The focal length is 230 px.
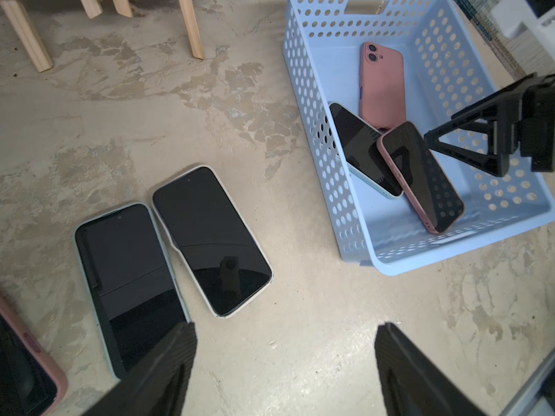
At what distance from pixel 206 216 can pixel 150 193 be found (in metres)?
0.069

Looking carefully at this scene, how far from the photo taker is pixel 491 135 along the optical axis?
0.669ft

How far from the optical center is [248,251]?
256mm

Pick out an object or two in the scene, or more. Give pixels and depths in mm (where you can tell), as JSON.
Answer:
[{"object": "green-cased phone", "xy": [128, 281], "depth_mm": 231}, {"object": "white-cased phone", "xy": [211, 241], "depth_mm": 251}, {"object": "pink-cased phone", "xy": [2, 341]}, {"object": "box", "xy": [326, 144], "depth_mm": 258}]

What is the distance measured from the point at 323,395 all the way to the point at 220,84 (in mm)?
366

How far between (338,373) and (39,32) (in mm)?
505

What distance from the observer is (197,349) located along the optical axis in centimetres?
23.7

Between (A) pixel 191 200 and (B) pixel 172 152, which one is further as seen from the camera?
(B) pixel 172 152

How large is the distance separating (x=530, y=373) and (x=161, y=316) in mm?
442

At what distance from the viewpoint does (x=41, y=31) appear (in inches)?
11.37

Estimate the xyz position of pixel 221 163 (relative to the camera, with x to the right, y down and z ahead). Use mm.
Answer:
(-68, -51, 288)

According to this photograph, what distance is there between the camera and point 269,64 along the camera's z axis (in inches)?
13.26

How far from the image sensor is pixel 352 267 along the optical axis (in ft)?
0.923

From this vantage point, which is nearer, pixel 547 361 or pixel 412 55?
pixel 547 361

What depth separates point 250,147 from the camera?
0.299 m

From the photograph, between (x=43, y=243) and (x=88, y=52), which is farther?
(x=88, y=52)

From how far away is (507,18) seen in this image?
0.608 feet

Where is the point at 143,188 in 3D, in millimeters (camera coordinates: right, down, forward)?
(-147, -21, 266)
